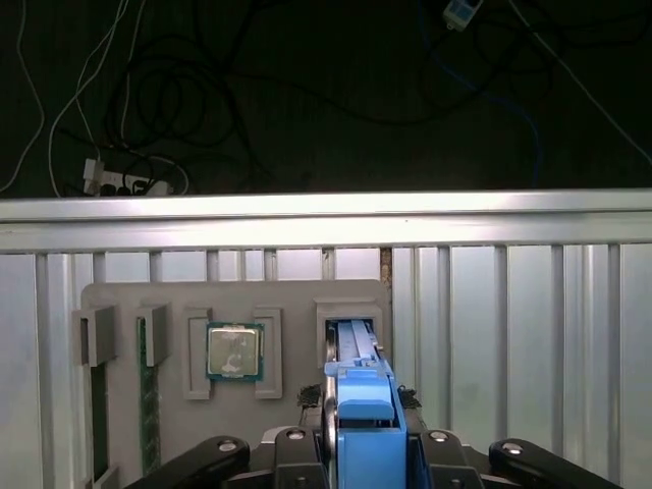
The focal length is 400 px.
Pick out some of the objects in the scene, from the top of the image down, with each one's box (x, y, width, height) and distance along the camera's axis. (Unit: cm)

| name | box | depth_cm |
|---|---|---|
| blue cable | [417, 0, 126, 187] | 107.2 |
| black cable | [470, 0, 182, 99] | 106.5 |
| black cable | [105, 0, 169, 186] | 108.8 |
| black cable | [228, 71, 209, 56] | 107.2 |
| black cable | [143, 153, 98, 41] | 109.0 |
| white plastic adapter | [84, 158, 20, 37] | 107.1 |
| white power strip | [84, 159, 88, 38] | 107.3 |
| gray plastic tray | [73, 280, 318, 205] | 26.8 |
| green RAM module | [137, 318, 24, 158] | 25.4 |
| green CPU chip | [207, 322, 57, 59] | 25.5 |

